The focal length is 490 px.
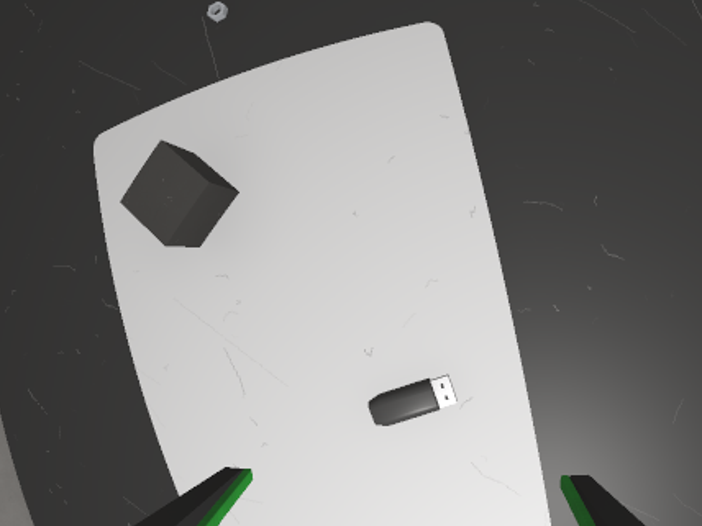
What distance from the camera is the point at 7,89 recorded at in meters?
0.28

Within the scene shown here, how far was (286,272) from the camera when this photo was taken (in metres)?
0.24

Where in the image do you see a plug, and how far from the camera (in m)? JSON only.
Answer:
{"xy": [412, 400], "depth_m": 0.221}

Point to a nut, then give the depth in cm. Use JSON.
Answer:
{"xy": [218, 15], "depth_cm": 24.5}

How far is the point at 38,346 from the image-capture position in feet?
0.90

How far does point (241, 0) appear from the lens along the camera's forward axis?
248mm

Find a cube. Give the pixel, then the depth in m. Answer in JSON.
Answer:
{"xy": [177, 197], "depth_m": 0.214}

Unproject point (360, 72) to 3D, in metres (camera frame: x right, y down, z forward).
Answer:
(0.002, -0.095, 0.235)

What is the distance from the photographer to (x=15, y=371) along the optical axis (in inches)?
11.01

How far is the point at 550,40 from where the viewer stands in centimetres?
22.0

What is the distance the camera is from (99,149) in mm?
262

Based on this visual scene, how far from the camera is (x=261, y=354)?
0.24m
